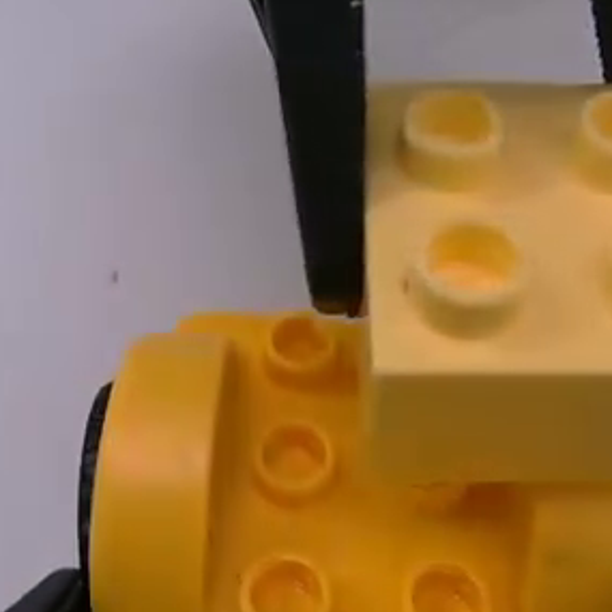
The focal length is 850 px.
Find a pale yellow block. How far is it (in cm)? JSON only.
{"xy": [544, 396], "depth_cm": 6.9}
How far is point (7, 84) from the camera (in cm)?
16.5
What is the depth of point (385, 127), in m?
0.08
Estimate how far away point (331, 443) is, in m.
0.09
